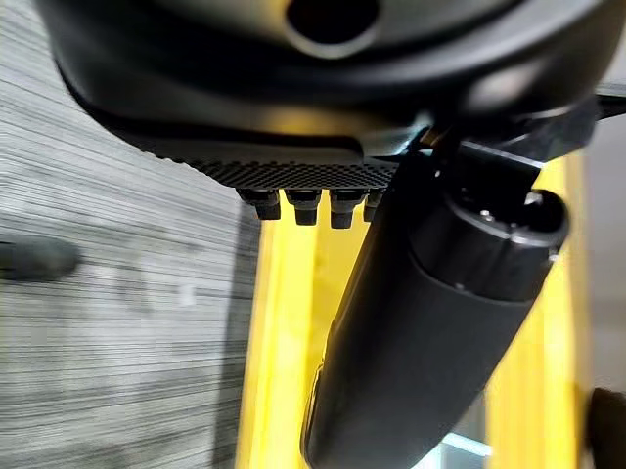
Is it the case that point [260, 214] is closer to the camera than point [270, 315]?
yes
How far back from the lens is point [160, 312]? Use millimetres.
The camera is 565 mm from point [160, 312].
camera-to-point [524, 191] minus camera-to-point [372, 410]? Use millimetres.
Looks like -28 mm.
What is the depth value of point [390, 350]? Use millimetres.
I'd say 77 mm.
